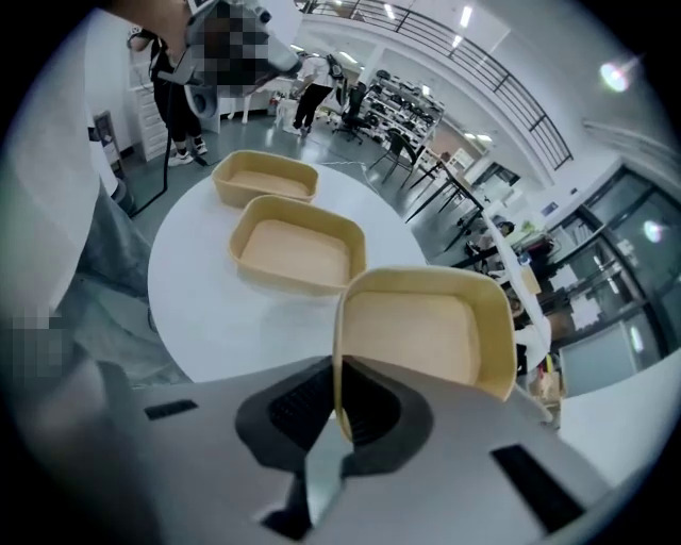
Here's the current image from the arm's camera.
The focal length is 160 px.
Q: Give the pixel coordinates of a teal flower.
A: no teal flower in view
Q: what's the real distance the surface at (375, 150) to the surface at (353, 154)
A: 1.118 meters
Q: For this photo, is the surface at (253, 336) or the surface at (302, 144) closer to the camera?
A: the surface at (253, 336)
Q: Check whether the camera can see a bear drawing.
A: no
